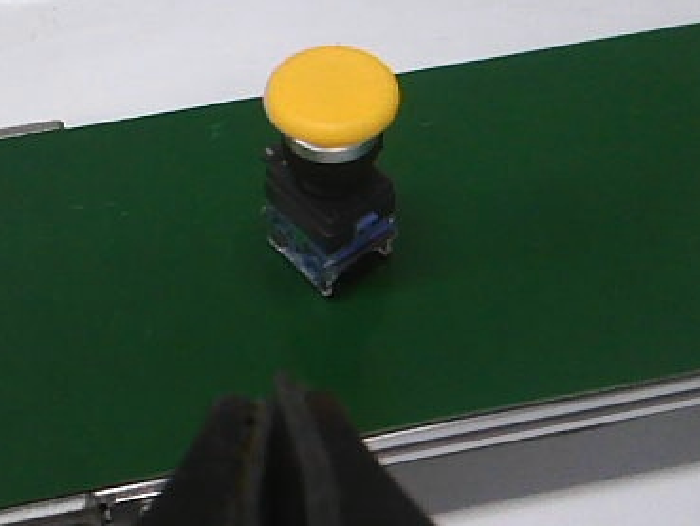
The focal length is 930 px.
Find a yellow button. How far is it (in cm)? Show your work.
Location: (331, 95)
Edge pixels: (264, 96), (399, 96)
Span in pixels = 399 − 264 = 135 px
True span ≈ 3.6 cm
Depth = focal length × true span ÷ span in pixels = 930 × 3.6 ÷ 135 = 24.8 cm
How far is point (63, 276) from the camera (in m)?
0.32
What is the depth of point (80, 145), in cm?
35.4
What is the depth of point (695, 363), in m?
0.29
